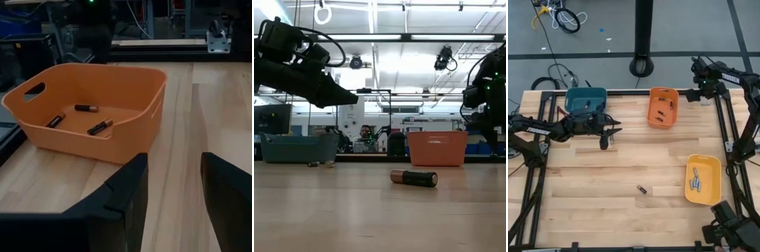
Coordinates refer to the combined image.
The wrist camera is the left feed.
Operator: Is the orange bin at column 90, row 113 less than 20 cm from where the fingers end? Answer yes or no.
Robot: no
